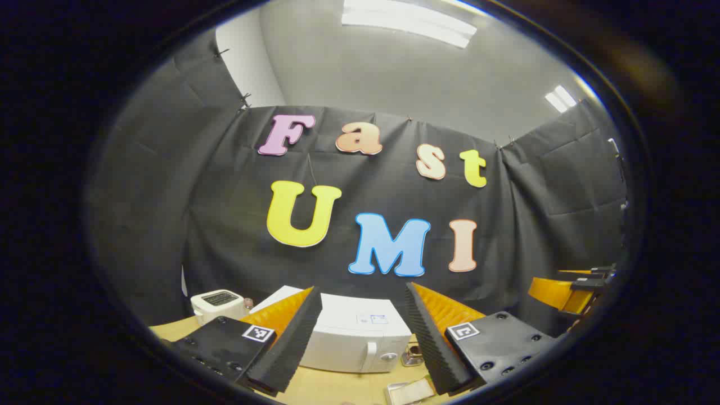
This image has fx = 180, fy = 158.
Prompt: Compare the depth of the spot at pixel [235, 111] and the spot at pixel [378, 337]. Which is farther?
Response: the spot at pixel [235, 111]

Prompt: Say the depth of the spot at pixel [493, 250].
Response: around 77.5 cm

Prompt: Give the range difference of the spot at pixel [465, 107] relative to the spot at pixel [266, 151].
Response: around 80.4 cm

Prompt: the depth at the spot at pixel [371, 178]?
Response: around 88.6 cm

Prompt: Does the spot at pixel [393, 109] fall at a range of less than 100 cm from the camera?
Response: nope

